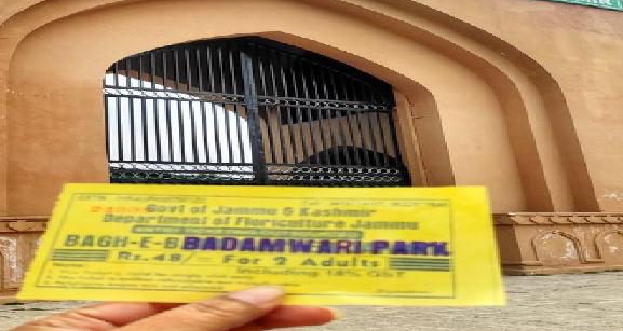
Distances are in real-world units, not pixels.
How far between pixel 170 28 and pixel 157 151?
4.44ft

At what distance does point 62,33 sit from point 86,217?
17.8ft

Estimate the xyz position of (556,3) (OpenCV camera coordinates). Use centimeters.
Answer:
(320, -216, 881)

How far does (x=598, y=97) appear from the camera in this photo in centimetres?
848

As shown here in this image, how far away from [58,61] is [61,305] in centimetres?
249

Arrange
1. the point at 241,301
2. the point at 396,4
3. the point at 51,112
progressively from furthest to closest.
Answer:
the point at 396,4, the point at 51,112, the point at 241,301

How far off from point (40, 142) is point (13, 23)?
3.66ft

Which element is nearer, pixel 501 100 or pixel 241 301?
pixel 241 301

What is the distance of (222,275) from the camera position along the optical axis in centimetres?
87

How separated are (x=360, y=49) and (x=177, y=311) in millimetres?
7161

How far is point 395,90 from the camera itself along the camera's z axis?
27.1 ft

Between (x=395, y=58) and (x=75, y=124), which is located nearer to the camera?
(x=75, y=124)

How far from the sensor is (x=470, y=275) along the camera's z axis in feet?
2.97

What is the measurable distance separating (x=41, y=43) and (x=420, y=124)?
463cm

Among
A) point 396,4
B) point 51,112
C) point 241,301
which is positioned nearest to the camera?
point 241,301

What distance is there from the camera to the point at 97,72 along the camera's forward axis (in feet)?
19.2

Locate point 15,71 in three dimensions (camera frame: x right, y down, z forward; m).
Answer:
(-2.69, -0.85, 5.39)

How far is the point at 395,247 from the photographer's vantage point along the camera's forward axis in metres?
0.93

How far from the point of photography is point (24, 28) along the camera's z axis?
5.34 metres

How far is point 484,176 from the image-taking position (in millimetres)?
7953

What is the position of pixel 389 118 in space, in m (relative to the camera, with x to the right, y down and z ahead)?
(0.96, -0.62, 8.26)

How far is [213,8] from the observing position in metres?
6.91

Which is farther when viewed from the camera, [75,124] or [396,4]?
[396,4]
